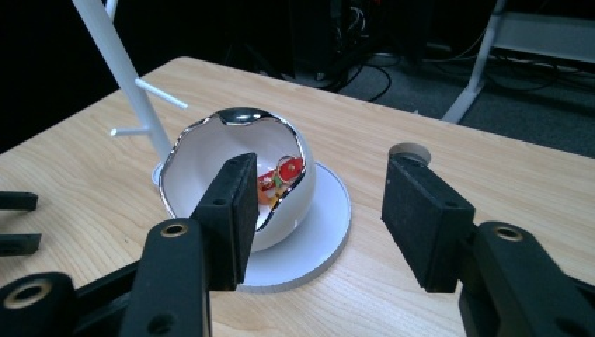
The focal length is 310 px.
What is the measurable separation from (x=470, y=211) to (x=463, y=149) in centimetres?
33.8

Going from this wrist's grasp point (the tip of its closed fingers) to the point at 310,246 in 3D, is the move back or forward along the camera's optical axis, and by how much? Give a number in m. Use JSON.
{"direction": "forward", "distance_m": 0.169}

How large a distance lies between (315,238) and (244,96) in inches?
12.26

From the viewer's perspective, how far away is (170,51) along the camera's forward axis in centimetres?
118.5

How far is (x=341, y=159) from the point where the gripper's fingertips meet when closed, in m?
0.272

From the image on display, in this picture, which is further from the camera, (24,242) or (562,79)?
(562,79)

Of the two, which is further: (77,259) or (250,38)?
(250,38)

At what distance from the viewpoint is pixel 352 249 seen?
0.955ft

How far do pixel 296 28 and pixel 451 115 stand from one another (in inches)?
34.08

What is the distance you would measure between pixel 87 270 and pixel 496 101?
5.656 ft

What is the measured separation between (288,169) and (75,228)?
262 millimetres

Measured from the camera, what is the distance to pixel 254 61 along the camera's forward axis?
1.540 m

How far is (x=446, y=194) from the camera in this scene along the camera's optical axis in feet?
0.255

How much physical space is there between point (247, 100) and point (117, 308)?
466 millimetres

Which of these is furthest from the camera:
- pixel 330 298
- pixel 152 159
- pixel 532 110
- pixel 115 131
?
pixel 532 110

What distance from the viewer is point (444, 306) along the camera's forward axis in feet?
0.804

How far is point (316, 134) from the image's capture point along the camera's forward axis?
41.9 cm

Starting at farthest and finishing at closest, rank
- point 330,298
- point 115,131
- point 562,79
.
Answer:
point 562,79 → point 115,131 → point 330,298

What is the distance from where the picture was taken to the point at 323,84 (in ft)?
5.620

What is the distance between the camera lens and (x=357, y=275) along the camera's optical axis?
0.893ft

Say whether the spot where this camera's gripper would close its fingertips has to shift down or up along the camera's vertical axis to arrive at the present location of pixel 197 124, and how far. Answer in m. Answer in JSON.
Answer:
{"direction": "up", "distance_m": 0.047}

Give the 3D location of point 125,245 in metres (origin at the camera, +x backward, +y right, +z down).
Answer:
(-0.326, -0.184, 0.082)

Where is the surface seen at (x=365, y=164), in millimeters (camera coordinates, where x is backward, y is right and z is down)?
(-368, 83, -4)

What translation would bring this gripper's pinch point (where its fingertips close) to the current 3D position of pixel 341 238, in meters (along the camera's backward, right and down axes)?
(-0.172, 0.033, 0.058)

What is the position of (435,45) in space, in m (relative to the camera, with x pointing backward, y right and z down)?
(-1.911, 0.874, -0.772)

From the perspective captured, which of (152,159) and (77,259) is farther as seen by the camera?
(152,159)

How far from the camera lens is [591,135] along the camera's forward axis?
49.71 inches
